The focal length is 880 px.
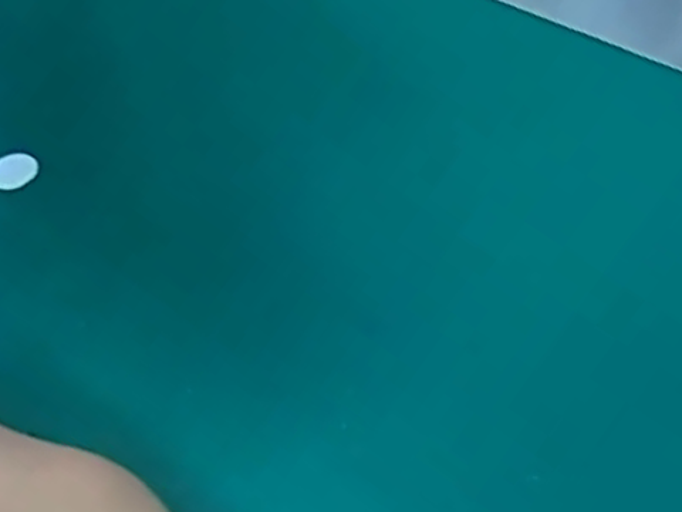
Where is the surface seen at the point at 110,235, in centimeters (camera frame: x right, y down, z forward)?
(-5.1, -0.5, 19.3)

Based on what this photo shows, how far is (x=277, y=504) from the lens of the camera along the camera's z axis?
169mm

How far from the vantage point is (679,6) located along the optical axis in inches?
10.68

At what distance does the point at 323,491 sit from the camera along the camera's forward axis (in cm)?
17.1

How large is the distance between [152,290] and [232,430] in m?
0.04

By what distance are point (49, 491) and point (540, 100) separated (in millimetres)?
154

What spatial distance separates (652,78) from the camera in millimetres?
207

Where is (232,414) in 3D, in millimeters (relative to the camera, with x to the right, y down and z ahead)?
(-23, 33, 182)

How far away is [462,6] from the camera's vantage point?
0.725 ft

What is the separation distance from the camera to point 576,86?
8.30 inches

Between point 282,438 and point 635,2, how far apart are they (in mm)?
185

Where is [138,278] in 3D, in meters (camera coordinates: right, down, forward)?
(-0.044, 0.005, 0.192)

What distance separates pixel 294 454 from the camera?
0.18 metres

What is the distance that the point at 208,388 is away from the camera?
18.5 centimetres

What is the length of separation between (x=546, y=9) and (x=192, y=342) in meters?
0.17

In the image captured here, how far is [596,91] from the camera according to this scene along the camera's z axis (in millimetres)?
211
